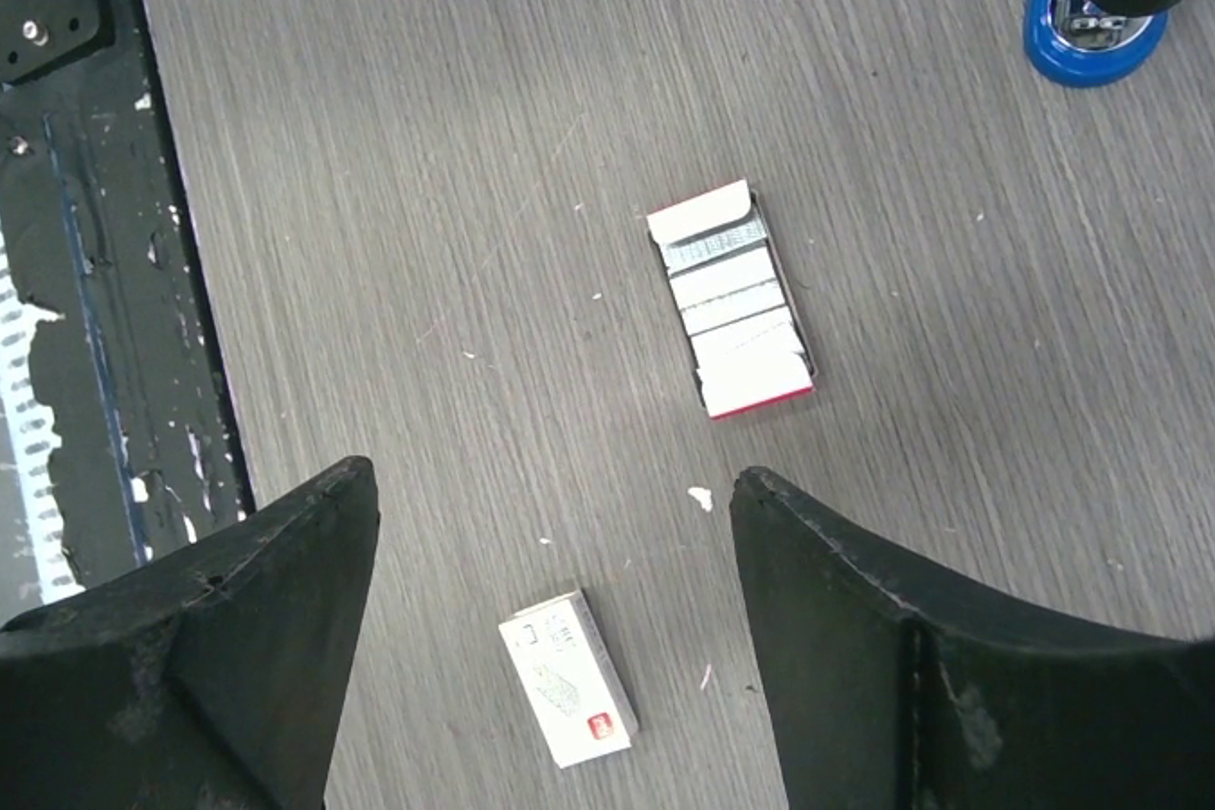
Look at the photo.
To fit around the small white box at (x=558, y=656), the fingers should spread 3.2 cm.
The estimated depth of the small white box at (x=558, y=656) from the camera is 28.0 cm.
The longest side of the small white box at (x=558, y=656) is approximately 5.7 cm.
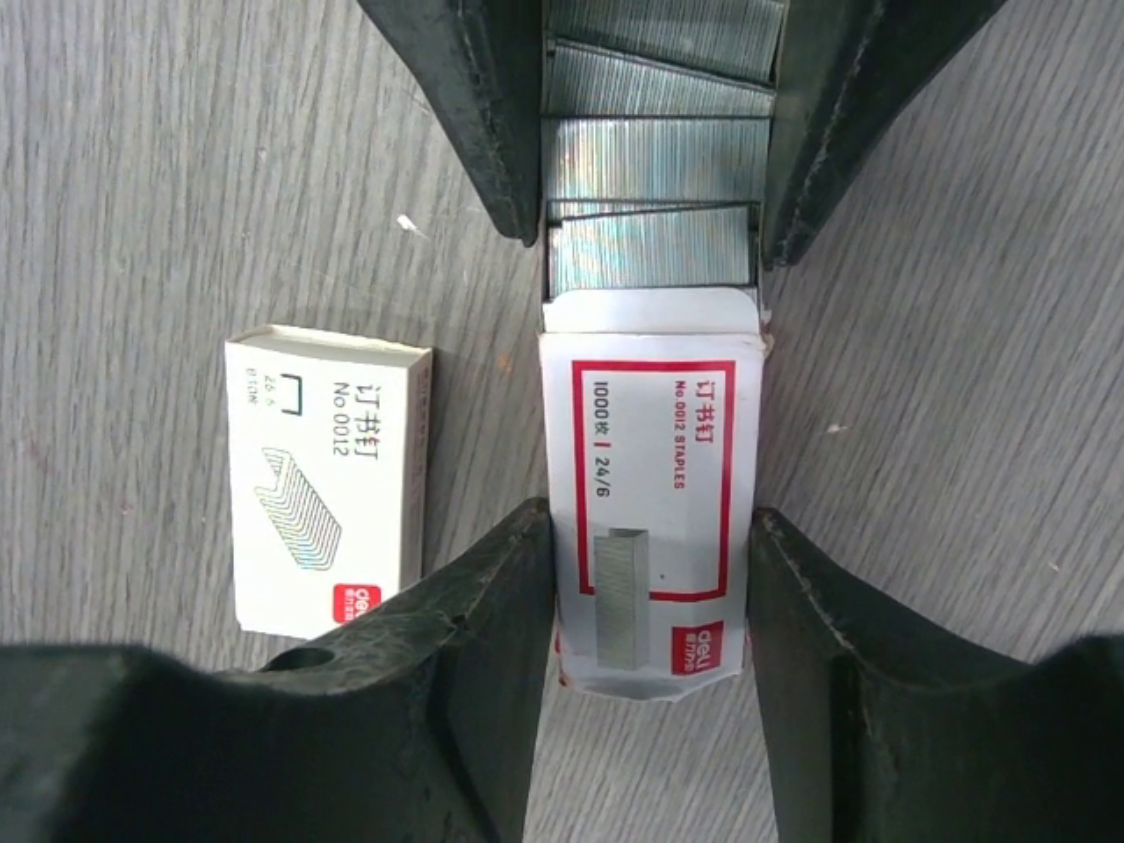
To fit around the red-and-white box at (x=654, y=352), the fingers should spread 3.5 cm.
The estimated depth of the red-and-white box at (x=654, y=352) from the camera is 12.1 cm.
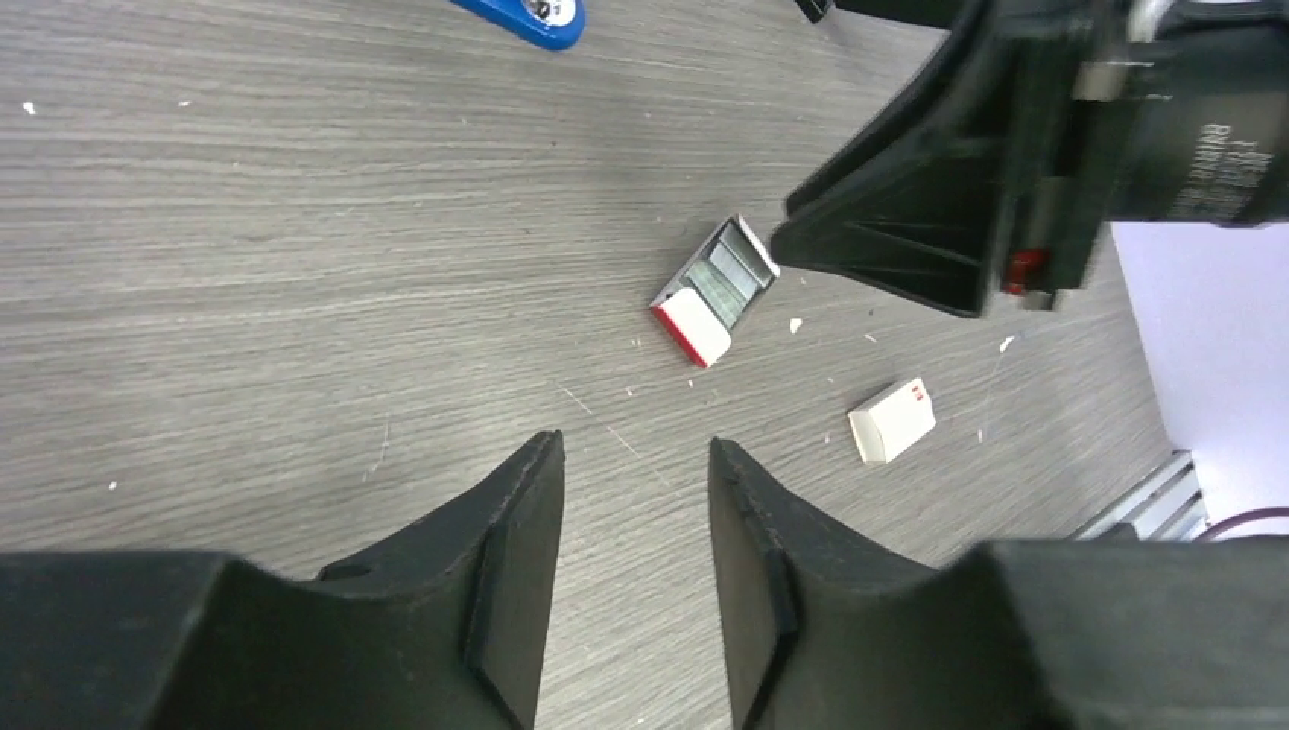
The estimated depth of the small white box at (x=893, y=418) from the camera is 35.9 cm.
